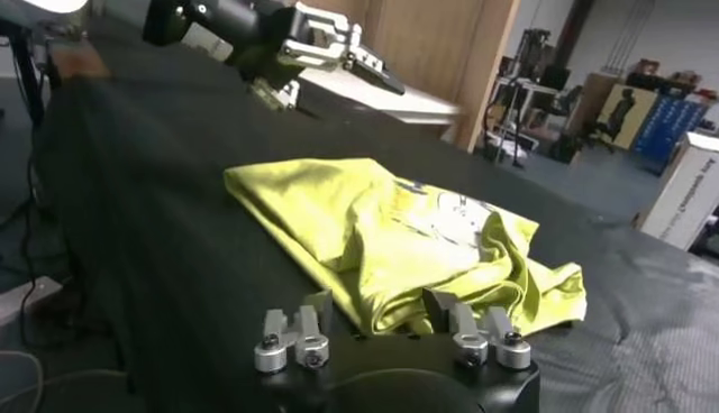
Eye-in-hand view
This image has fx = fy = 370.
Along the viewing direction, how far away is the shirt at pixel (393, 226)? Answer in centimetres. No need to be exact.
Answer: Around 31 centimetres.
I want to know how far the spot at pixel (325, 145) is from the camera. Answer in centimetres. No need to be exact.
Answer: It's roughly 58 centimetres from the lens.
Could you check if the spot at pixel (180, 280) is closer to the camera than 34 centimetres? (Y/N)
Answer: Y
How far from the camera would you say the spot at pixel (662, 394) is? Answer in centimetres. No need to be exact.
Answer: About 25 centimetres.
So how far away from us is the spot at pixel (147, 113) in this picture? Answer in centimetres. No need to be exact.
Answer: It's 52 centimetres away.
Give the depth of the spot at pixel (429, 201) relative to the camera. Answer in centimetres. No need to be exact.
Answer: About 33 centimetres.
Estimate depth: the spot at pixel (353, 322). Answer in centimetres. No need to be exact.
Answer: 24 centimetres.
